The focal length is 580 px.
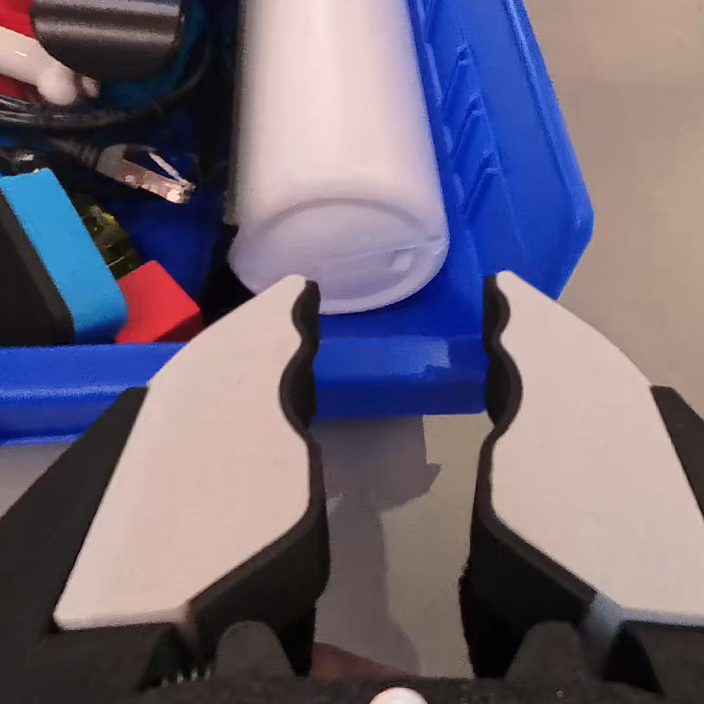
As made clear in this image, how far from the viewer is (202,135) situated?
23.8cm

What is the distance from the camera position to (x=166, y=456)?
0.084 m

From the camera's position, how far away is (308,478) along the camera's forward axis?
78mm

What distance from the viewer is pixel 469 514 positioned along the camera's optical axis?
0.193 meters

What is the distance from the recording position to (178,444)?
0.085 m

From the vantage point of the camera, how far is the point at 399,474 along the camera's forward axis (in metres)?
0.198

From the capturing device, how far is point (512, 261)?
0.151 metres

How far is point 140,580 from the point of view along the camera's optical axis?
69mm

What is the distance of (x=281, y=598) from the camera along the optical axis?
0.073m

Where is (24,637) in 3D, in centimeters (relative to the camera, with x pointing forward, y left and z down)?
(6.4, 3.3, 2.9)
